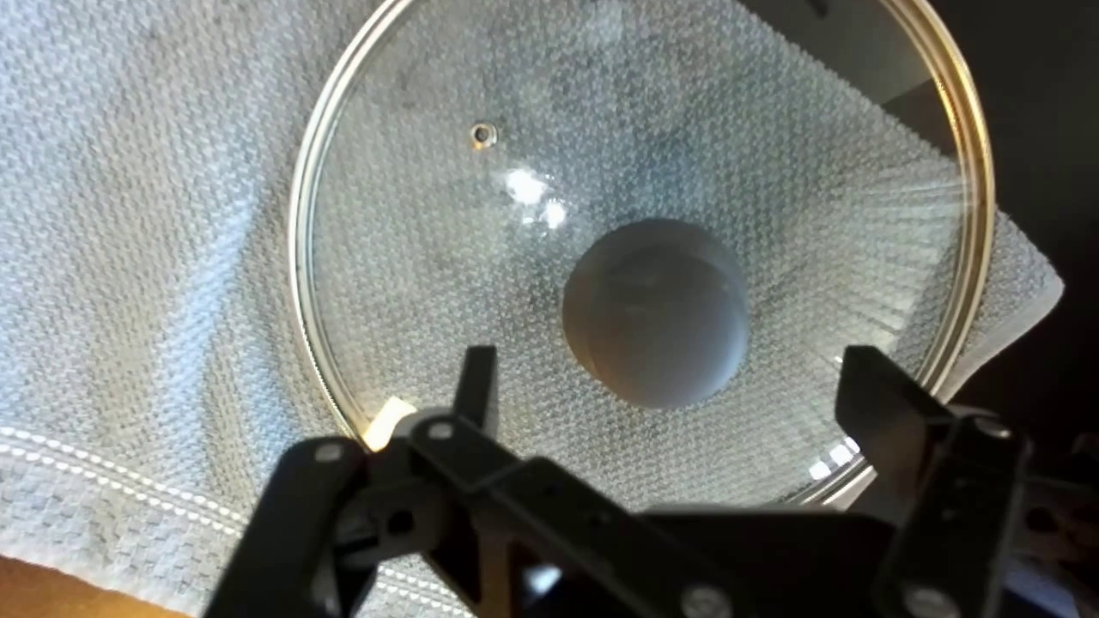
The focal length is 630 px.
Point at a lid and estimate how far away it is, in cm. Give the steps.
Pixel: (532, 125)
Endpoints: (290, 253), (987, 253)
Size in the image = 987 - 290 = 697 px
Real size: about 26.9 cm
Distance from the camera = focal length * real size / size in the image = 630 * 26.9 / 697 = 24.3 cm
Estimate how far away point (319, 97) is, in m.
0.23
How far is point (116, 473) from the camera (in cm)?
27.0
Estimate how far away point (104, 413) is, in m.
0.26
